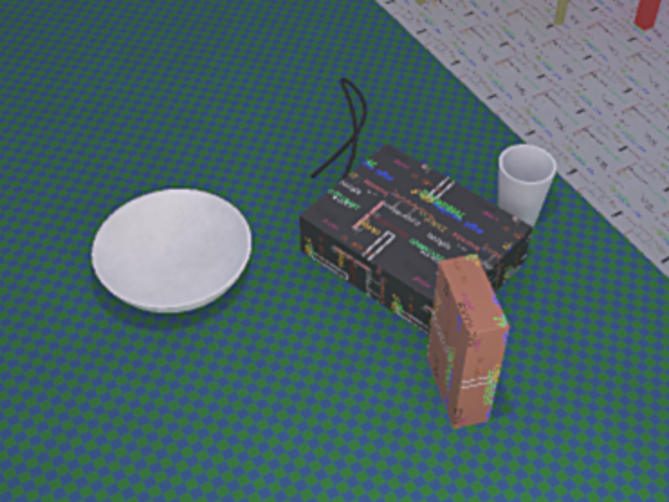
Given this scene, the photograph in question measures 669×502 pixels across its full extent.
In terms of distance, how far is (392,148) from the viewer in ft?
4.014

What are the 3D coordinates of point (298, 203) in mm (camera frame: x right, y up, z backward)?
(-45, 61, -1250)

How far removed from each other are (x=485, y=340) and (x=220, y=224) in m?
0.400

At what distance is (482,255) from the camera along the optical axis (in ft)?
3.638

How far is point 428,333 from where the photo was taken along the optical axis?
3.647ft

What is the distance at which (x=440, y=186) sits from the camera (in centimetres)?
118.0

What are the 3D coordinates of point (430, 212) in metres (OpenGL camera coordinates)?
(0.112, 0.045, -1.153)

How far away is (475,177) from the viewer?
1281 millimetres

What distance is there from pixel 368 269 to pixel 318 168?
0.218 m

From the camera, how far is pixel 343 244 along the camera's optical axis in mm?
1122

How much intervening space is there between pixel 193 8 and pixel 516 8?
1.407 m

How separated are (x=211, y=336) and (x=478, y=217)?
13.21 inches

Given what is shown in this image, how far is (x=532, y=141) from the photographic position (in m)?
2.342

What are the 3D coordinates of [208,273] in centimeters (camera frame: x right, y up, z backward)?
(-14.8, -2.6, -116.9)

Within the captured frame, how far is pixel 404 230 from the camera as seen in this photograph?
1.134m

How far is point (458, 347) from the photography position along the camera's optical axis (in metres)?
0.955
